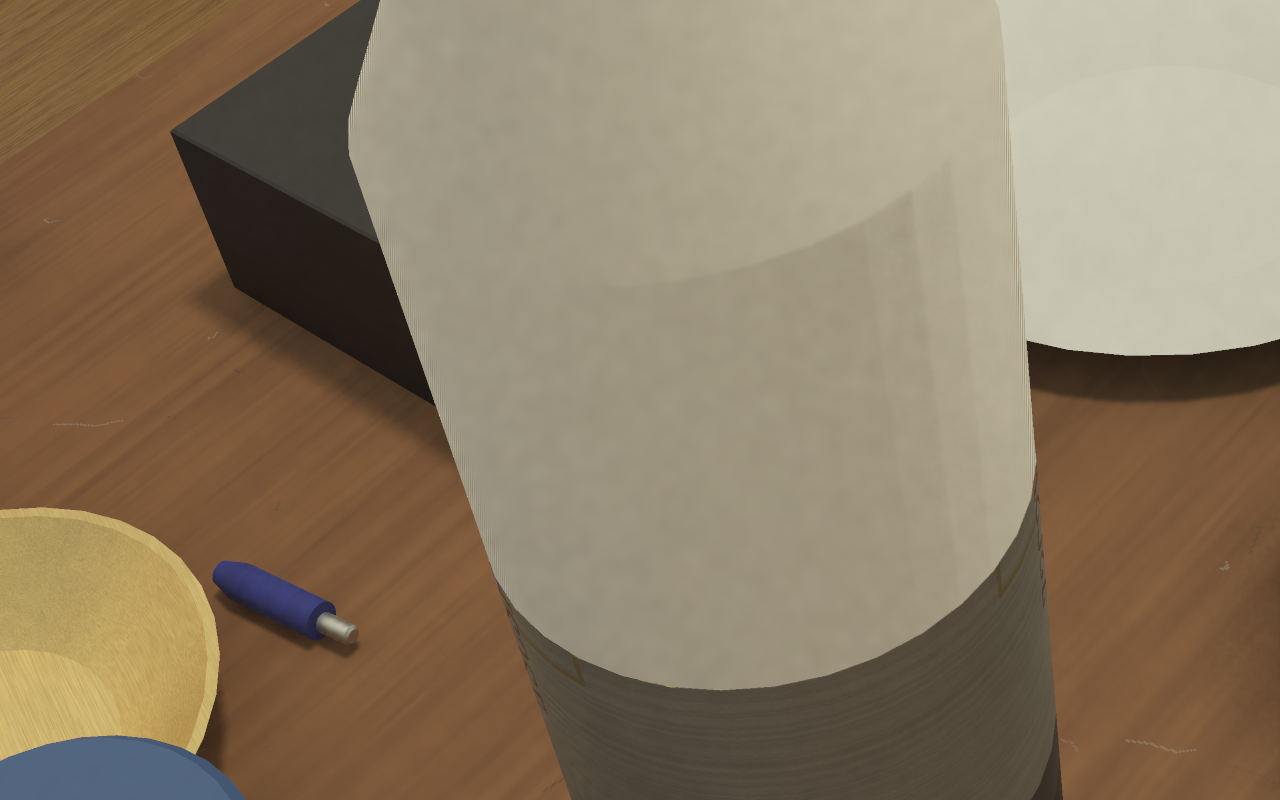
[request] What's the z-distance of the plug at pixel x=282, y=602 from the camera in cm?
[reply] 53.7 cm.
[request] What's the depth to the spot at x=54, y=783 in cm?
[reply] 33.3 cm.
[request] Which one is deeper in the image, the spot at x=219, y=140 or the spot at x=129, y=757?
[reply] The spot at x=219, y=140.
[request] Give me the range from the camera to the spot at x=993, y=169. (in cm)
[reply] 27.4 cm.
[request] What is the distance between the camera and the spot at x=568, y=594 in cm?
[reply] 30.3 cm.
[request] Please determine how far apart the spot at x=140, y=222 and the plug at pixel x=282, y=602 are. (in cm)
[reply] 19.4 cm.
[request] Along the viewing direction, how far away is the spot at x=140, y=222 in cm?
[reply] 68.3 cm.
[request] does the camera sit more than 88 cm from the spot at x=1015, y=177
[reply] Nope.
